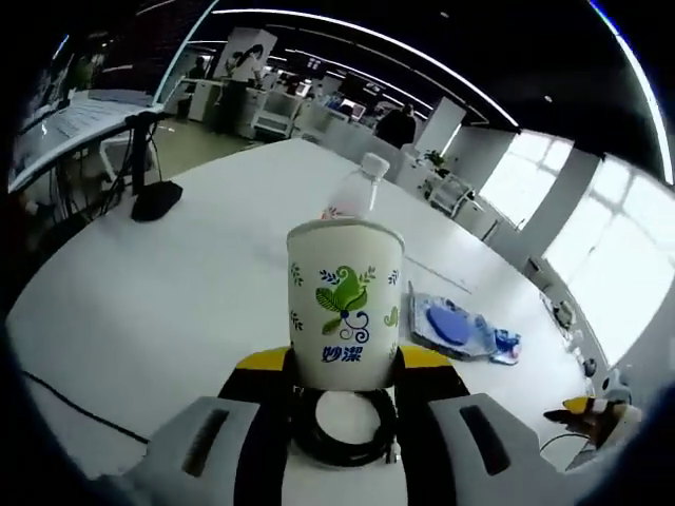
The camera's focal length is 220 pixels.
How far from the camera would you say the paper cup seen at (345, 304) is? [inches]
3.7 inches
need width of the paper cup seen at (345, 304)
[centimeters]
5.4 centimeters
